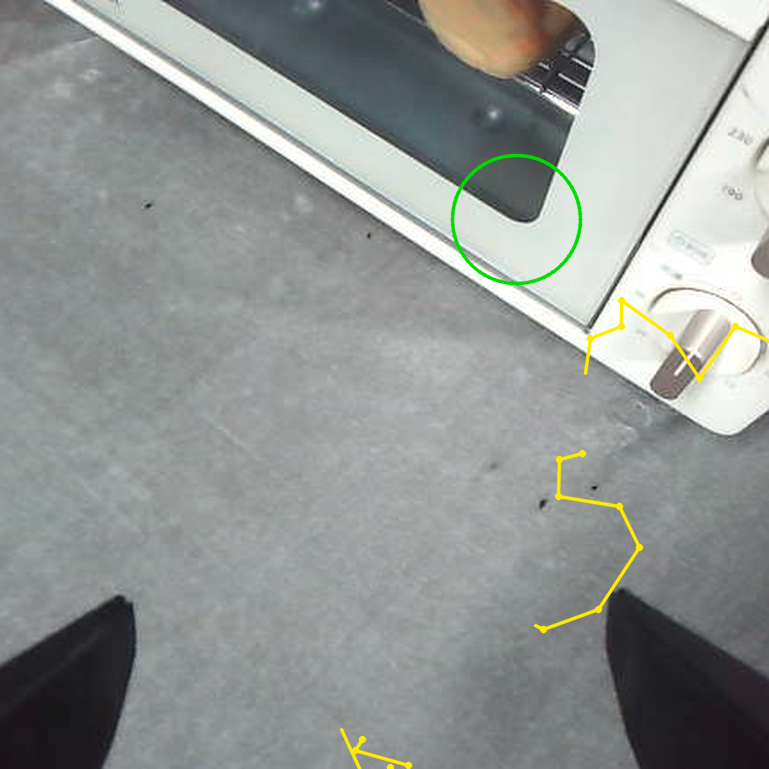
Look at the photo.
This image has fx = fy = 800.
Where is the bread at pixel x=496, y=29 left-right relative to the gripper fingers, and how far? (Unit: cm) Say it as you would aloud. Right by four centimetres.
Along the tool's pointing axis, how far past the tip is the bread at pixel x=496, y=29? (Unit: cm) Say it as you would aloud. Eighteen centimetres.
